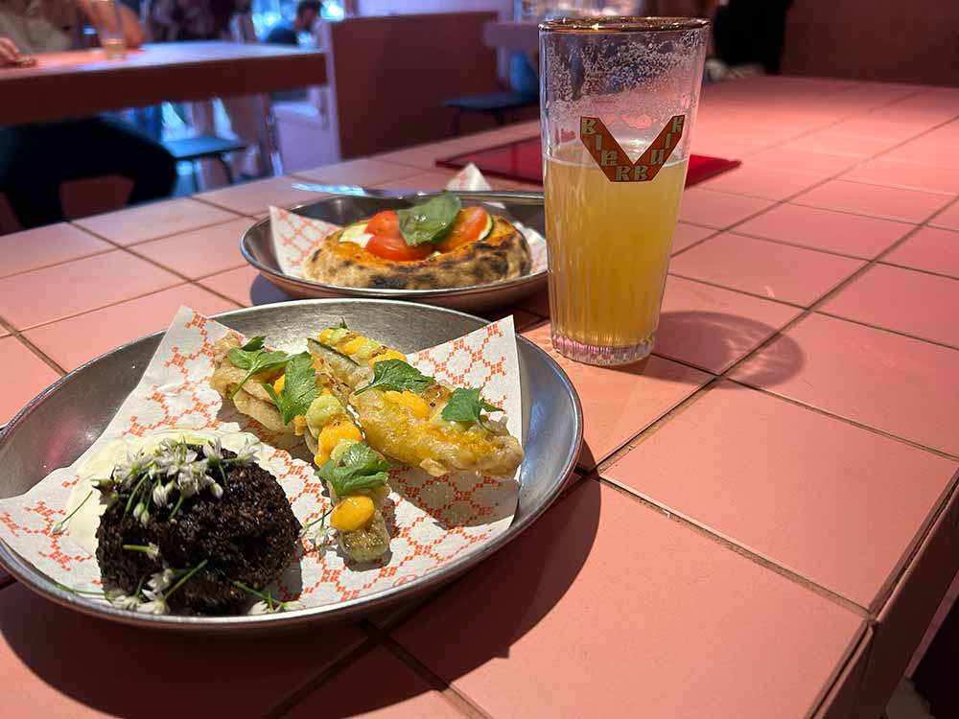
1. Which one is deeper in the image, the drinking glass in background at column 614, row 173 or the paper liner with orange pattern at column 314, row 232?
the paper liner with orange pattern
2. Guess how far the charred flatbread crust is from the lens.
587 mm
3. Find out if the parsley sprig at column 397, row 378 is farther than 280 mm from the camera
Reply YES or NO.
YES
4. Distance between the paper liner with orange pattern at column 314, row 232 and the drinking glass in background at column 614, row 173 please
260 mm
5. What distance separates the surface at column 191, row 487 from the camera?
390 mm
6. Tell me by how much the red tray at column 531, row 163 is farther from the camera than the surface at column 58, row 405.
431 mm
7. Measure the charred flatbread crust at column 424, row 271 to the red tray at column 531, row 163, straight line.
351 mm
